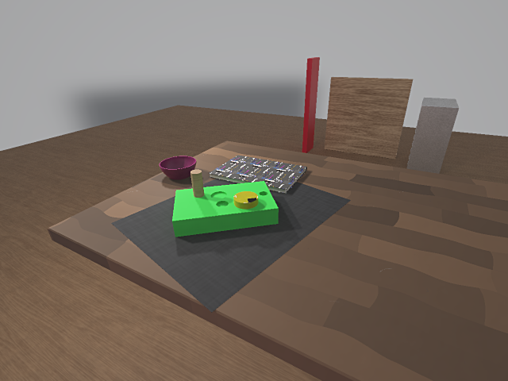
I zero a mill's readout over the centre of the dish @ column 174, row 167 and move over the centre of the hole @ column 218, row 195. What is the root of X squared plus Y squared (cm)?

21.1 cm

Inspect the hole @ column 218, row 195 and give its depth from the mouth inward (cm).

0.4 cm

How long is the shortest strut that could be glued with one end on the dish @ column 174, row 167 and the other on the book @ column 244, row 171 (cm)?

3.7 cm

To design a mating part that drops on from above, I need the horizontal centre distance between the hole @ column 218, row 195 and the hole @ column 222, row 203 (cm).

3.5 cm

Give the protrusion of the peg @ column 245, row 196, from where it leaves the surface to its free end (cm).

1.2 cm

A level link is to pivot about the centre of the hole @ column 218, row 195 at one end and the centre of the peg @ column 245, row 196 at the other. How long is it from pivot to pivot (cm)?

6.2 cm

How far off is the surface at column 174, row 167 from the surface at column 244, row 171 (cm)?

18.9 cm

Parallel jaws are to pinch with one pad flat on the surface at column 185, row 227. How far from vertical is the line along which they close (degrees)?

90 deg

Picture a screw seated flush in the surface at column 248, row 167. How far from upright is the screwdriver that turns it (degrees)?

0 deg

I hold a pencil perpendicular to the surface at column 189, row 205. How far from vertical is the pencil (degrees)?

0 deg

